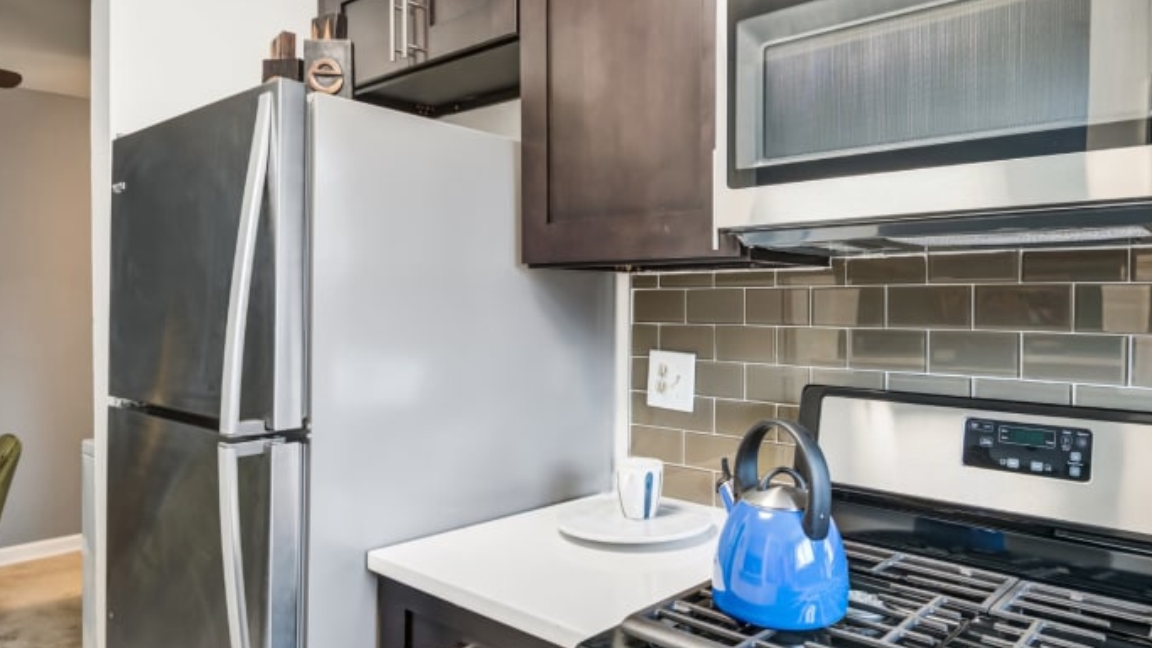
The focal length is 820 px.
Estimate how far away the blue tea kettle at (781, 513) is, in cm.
99.4
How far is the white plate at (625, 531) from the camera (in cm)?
150.3
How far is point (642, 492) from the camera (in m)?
1.54
